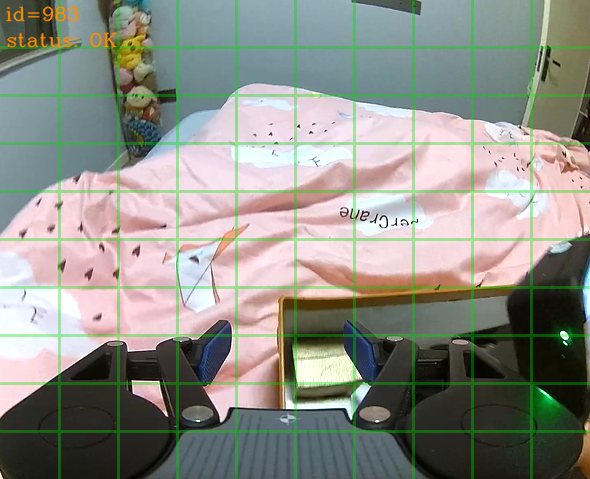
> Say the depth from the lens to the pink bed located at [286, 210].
44.0 centimetres
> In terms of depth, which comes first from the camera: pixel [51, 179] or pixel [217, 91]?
Pixel [51, 179]
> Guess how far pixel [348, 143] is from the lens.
56.2 centimetres
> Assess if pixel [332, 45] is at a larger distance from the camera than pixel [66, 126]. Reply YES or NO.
YES
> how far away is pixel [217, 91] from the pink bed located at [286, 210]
162.5 centimetres
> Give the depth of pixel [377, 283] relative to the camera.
34.6 centimetres
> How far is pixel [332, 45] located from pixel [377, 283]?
166.5 centimetres
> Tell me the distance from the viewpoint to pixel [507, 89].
145.2 centimetres
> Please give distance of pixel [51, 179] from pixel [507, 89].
270.2 centimetres
